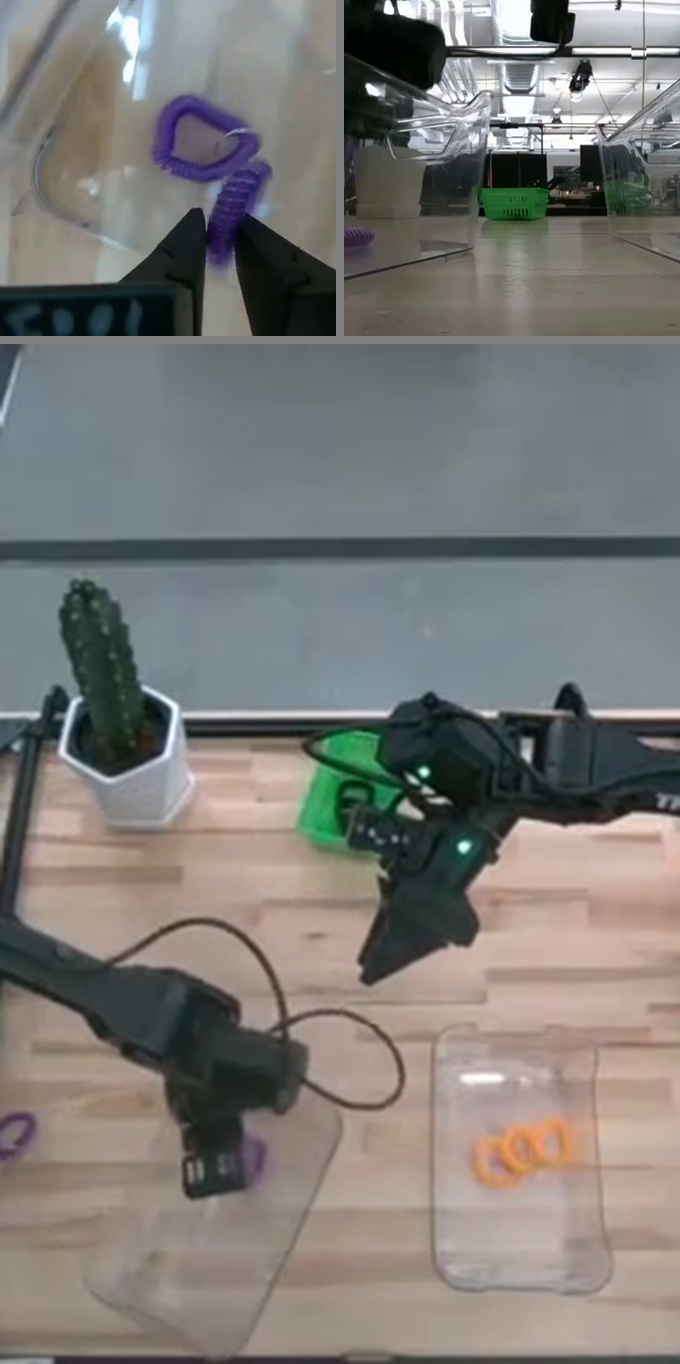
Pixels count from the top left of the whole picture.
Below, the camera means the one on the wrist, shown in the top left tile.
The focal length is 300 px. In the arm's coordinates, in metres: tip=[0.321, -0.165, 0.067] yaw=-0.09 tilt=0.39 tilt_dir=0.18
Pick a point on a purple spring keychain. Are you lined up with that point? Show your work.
Purple spring keychain: at (232, 210)
Going straight down, the gripper lands at: (172, 180)
Gap right in the picture ≈ -0.002 m
Gap up in the picture ≈ 0.009 m (as if seen from straight overhead; perspective puts the point's pixel below the landing spot)
Picture right, in the arm's axes = (cos(yaw), sin(yaw)) = (cos(-0.09), sin(-0.09)) = (0.996, -0.090)
Picture up, in the arm's axes = (-sin(yaw), cos(yaw)) = (0.090, 0.996)
Move = gap right * picture right + gap up * picture up = -0.002 * (0.996, -0.090) + 0.009 * (0.090, 0.996) = (-0.001, 0.009) m
Goal = tip + move = (0.321, -0.165) + (-0.001, 0.009) = (0.320, -0.156) m
Distance to move = sqrt((-0.001)^2 + 0.009^2) = 0.009 m
Lined up (within 0.02 m)? 0.009 < 0.02, so yes
